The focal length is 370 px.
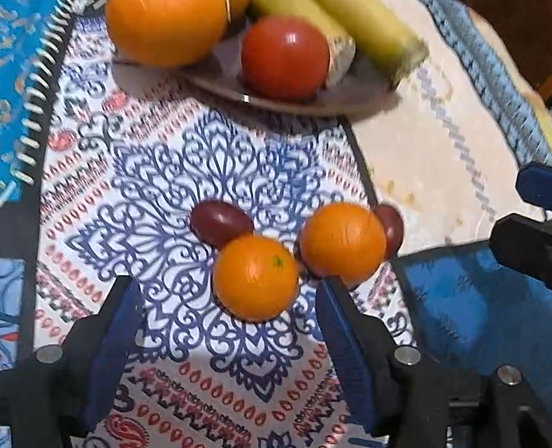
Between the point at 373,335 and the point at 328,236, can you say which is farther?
the point at 328,236

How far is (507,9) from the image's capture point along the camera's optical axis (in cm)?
149.3

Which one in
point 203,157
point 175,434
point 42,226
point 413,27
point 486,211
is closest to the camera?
point 175,434

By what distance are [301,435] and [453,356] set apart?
85 mm

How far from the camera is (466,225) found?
0.678 ft

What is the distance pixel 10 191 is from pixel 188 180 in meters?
0.089

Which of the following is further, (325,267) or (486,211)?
(486,211)

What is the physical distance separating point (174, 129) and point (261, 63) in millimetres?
56

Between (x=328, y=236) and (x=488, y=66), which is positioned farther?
(x=488, y=66)

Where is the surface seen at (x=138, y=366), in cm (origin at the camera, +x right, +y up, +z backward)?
(-5.1, -5.6, -12.6)

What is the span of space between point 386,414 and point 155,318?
0.099 meters

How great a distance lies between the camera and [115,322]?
0.291 feet

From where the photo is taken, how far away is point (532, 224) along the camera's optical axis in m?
0.097

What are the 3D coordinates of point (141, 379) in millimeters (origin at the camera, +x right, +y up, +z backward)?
(-49, -60, -124)

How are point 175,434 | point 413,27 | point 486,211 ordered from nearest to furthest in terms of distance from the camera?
point 175,434
point 486,211
point 413,27

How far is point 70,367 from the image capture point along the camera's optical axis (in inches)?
2.70

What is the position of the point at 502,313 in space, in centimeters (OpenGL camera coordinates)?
(13.5, -5.5, -18.4)

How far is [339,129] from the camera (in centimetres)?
20.6

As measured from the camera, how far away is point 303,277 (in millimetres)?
164

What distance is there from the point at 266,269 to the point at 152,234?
0.054 metres

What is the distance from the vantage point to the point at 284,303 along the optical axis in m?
0.139

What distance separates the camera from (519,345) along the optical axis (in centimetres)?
17.5

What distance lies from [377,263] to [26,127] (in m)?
0.182
